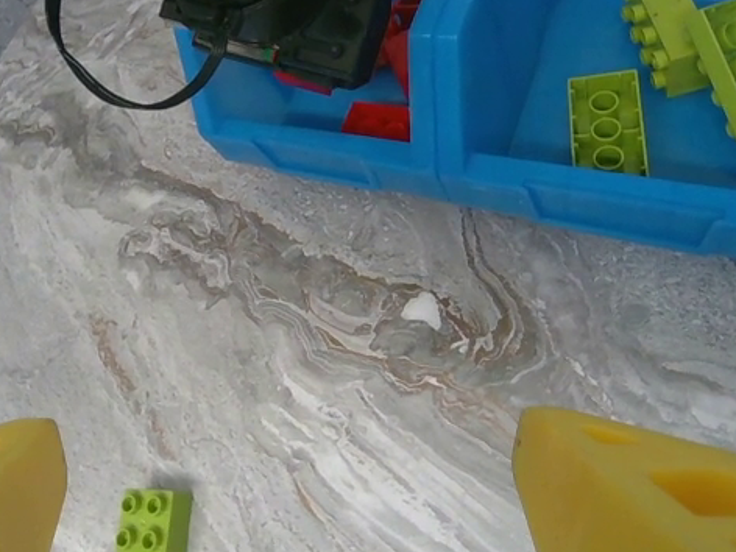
fingers to the green brick @ <607, 109> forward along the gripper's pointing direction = 23 centimetres
lateral correction for the green brick @ <607, 109> = right 17 centimetres
